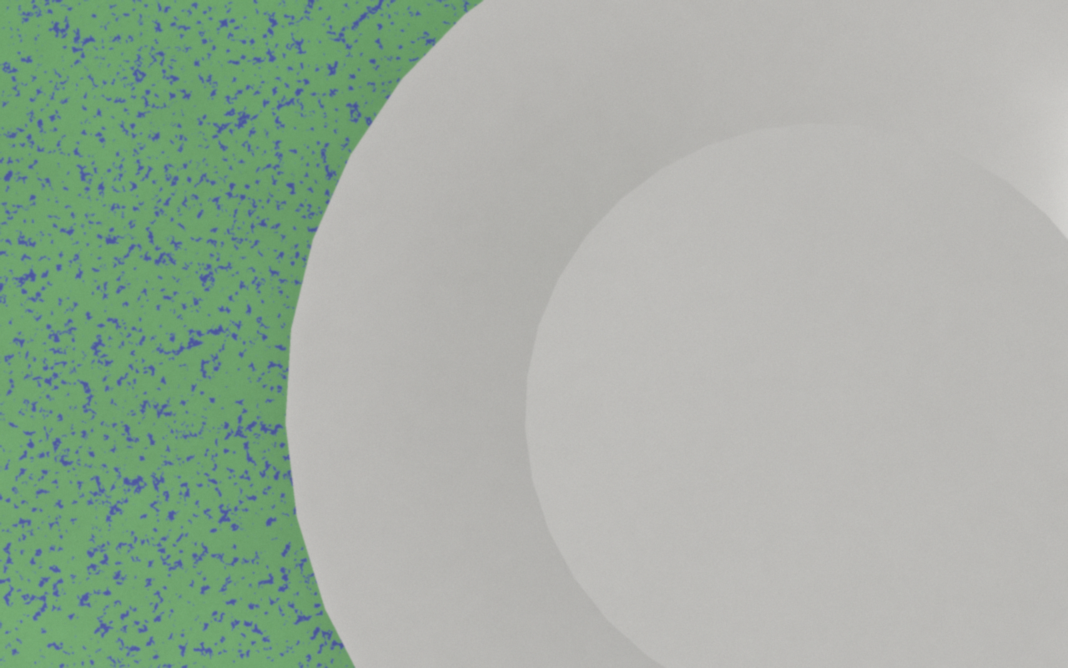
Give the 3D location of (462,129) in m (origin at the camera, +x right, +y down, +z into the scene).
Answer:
(-0.012, -0.035, 0.523)

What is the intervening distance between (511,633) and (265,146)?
0.321ft

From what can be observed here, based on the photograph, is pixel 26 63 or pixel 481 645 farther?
pixel 26 63

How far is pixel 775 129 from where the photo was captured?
0.534 metres

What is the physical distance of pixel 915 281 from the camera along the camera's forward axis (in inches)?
20.75

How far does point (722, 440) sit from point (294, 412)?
0.238 feet

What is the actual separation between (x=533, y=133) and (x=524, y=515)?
0.066 metres

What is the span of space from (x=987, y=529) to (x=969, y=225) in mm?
53

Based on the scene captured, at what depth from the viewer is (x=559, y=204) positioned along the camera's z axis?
52.7cm

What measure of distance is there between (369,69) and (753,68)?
6.7cm

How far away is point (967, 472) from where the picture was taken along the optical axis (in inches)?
20.42

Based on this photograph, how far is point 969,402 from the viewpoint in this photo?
522 millimetres

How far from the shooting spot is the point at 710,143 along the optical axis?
53.3cm

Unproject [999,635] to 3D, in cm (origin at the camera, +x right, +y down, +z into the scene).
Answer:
(7.7, 5.0, 51.2)

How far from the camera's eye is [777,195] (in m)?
0.531

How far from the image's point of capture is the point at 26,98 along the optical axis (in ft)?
1.767

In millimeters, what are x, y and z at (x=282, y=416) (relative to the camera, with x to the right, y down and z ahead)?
(-43, 14, 525)

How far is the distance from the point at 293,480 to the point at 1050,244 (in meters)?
0.136

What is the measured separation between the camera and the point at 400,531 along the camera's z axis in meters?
0.506
